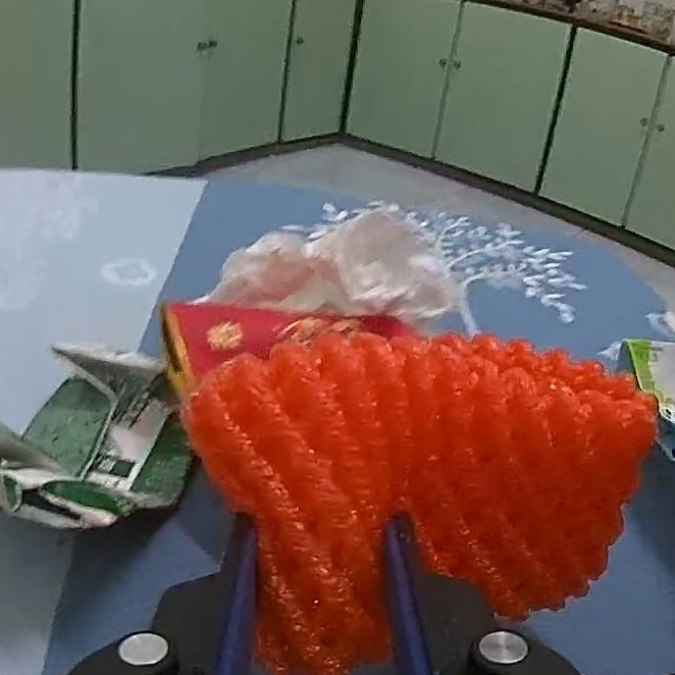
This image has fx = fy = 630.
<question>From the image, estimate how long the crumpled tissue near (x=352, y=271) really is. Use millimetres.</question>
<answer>About 80mm.</answer>
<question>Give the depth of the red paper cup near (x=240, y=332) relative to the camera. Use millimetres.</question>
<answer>About 208mm.</answer>
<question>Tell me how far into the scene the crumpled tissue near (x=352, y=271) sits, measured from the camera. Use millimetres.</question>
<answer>Estimated at 220mm.</answer>
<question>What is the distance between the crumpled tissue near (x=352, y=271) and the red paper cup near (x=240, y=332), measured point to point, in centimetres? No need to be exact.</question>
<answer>5cm</answer>
